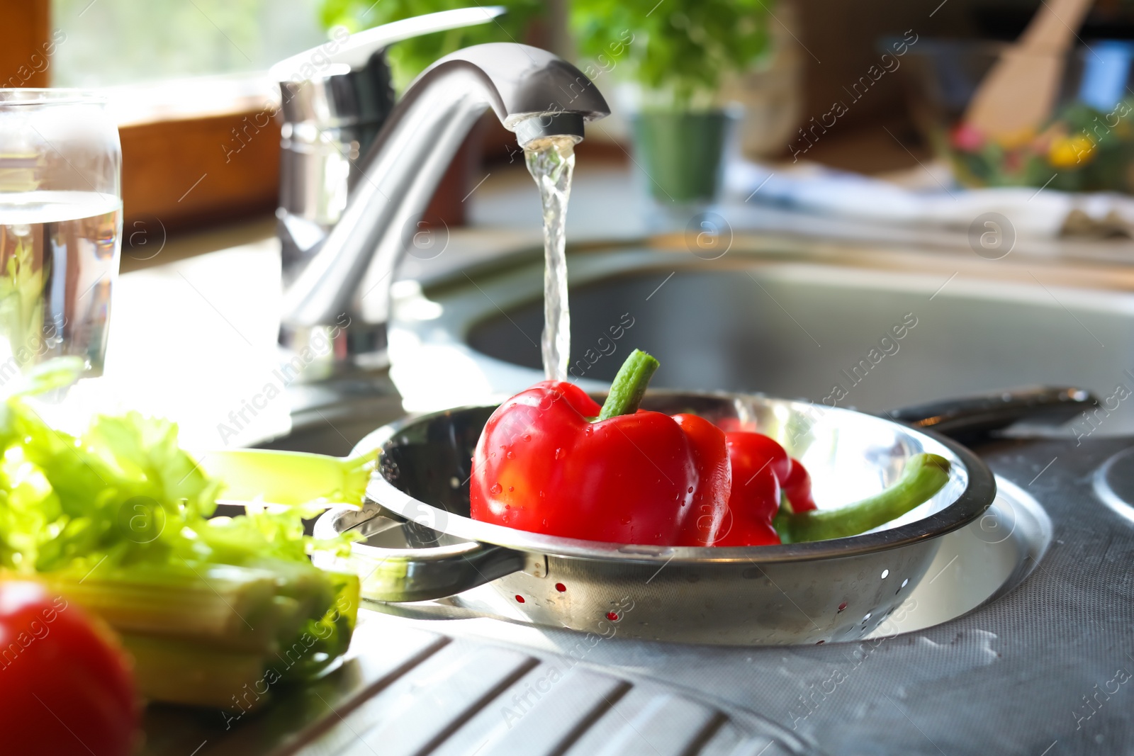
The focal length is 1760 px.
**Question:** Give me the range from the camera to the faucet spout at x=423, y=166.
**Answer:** Close to 28.2 inches.

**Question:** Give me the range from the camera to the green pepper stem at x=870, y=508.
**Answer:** Close to 23.2 inches.

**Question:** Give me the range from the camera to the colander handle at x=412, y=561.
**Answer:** Close to 20.3 inches.

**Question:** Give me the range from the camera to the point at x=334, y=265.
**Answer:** Close to 29.5 inches.

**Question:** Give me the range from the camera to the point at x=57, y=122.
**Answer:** Close to 23.9 inches.

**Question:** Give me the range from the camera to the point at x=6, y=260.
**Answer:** Close to 23.8 inches.

